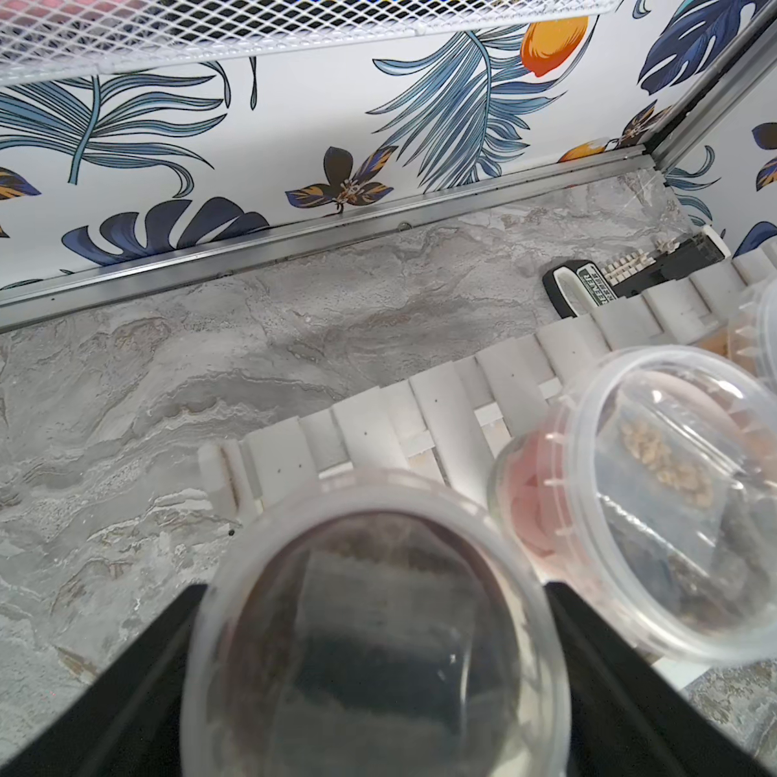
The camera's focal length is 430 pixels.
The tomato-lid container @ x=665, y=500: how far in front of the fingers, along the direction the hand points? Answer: 1.7 cm.
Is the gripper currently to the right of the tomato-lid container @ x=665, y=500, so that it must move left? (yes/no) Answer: No.
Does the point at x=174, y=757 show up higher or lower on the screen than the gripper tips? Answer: Lower.
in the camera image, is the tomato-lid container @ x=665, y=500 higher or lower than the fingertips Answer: Higher.
